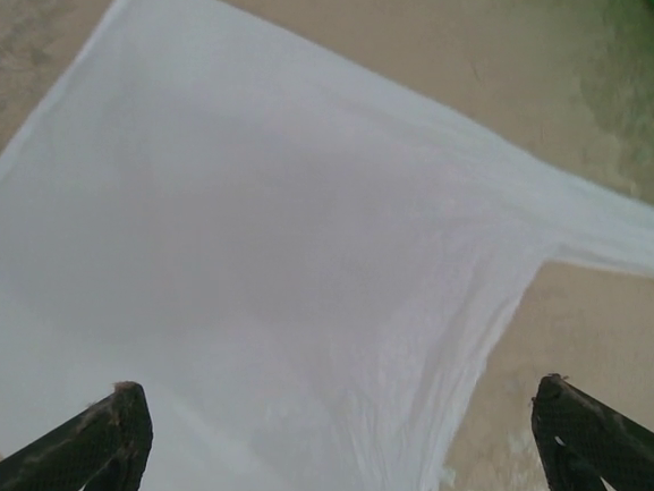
Looking at this photo, what's the depth of pixel (x=635, y=78)? (Unit: cm)
29.3 cm
Looking at this photo, what's the depth of pixel (x=70, y=383)? (Unit: cm)
28.7 cm
Looking at this photo, what's the depth of pixel (x=651, y=284)? (Unit: cm)
25.7 cm
Looking at this photo, what's the depth of pixel (x=273, y=58)? (Unit: cm)
33.7 cm
Looking at this photo, what's the depth of pixel (x=565, y=203)? (Unit: cm)
27.6 cm
